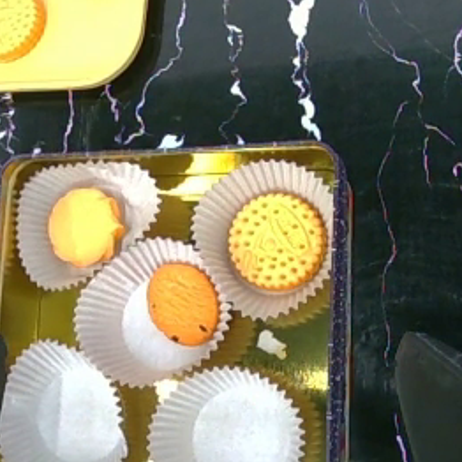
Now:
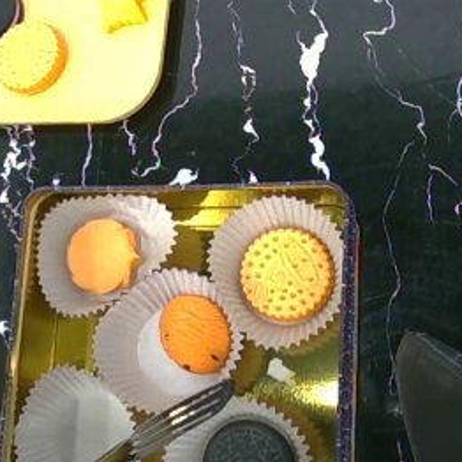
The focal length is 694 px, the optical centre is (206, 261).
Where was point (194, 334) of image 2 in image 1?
[182, 304]
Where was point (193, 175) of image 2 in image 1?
[178, 141]
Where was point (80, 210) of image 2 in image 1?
[60, 179]
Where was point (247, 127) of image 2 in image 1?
[234, 89]
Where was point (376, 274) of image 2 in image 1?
[370, 240]
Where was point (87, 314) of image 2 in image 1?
[68, 287]
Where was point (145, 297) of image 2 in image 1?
[128, 267]
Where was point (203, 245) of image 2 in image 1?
[189, 214]
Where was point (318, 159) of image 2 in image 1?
[308, 121]
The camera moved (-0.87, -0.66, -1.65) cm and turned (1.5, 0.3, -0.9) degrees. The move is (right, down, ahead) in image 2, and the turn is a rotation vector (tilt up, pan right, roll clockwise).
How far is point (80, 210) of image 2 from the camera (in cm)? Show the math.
Same point in image 1: (60, 179)
Lens distortion: small
Corrected for the turn = (60, 179) rotated by (-1.5, -0.3, 0.9) degrees = (58, 195)
Disparity in x = 58 − 80 = -22 px
Pixels from centre = 58 − 206 = -148 px
Depth = (focal length × move right − pixels from centre × move ahead) ÷ disparity = (694 × (-0.87) − (-148) × (-1.65)) ÷ (-22) = (-603.78 − 244.2) ÷ (-22) = -847.98 ÷ (-22) = 38.5 cm
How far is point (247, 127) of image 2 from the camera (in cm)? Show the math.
Same point in image 1: (234, 89)
Lens distortion: small
Corrected for the turn = (234, 89) rotated by (-1.5, -0.3, 0.9) degrees = (233, 109)
Disparity in y = 109 − 127 = -18 px
Pixels from centre = 109 − 261 = -152 px
Depth = (focal length × move down − pixels from centre × move ahead) ÷ disparity = (694 × (-0.66) − (-152) × (-1.65)) ÷ (-18) = (-458.04 − 250.8) ÷ (-18) = -708.84 ÷ (-18) = 39.4 cm
